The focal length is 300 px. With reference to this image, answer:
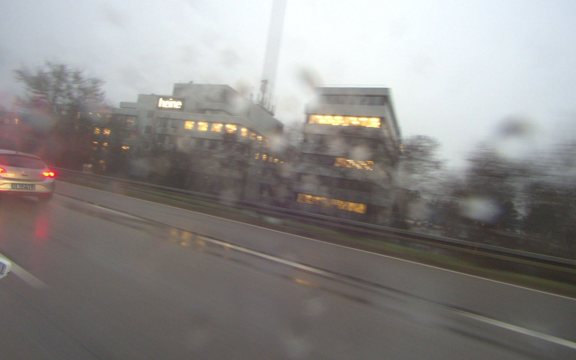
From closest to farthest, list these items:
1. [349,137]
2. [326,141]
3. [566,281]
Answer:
[566,281], [349,137], [326,141]

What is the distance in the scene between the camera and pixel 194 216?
37.4 feet

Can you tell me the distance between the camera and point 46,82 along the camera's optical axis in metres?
23.8

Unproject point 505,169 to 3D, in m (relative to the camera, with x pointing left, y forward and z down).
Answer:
(-8.65, 11.87, -0.72)

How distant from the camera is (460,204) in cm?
1058

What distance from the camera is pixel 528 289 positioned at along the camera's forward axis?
675 centimetres

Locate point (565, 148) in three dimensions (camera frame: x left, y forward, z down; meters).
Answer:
(-8.98, 9.62, -1.22)

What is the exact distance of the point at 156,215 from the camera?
10301 mm

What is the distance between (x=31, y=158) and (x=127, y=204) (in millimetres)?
4309

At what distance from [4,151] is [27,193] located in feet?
3.83

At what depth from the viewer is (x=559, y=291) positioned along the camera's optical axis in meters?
6.78

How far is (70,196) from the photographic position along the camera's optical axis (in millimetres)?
8864

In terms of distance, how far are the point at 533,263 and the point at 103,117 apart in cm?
3062

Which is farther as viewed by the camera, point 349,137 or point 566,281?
point 349,137

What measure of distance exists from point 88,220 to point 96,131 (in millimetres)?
25425

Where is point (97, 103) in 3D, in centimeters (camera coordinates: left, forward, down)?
(1736, 2674, -735)

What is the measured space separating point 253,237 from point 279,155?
1040 inches

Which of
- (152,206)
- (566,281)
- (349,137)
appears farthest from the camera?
(349,137)

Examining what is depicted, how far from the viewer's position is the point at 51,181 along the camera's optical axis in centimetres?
855

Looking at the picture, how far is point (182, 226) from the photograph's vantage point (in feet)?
29.0

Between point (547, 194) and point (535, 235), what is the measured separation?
1.37 meters

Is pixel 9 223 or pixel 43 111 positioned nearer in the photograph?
pixel 9 223

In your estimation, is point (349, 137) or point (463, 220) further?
point (349, 137)
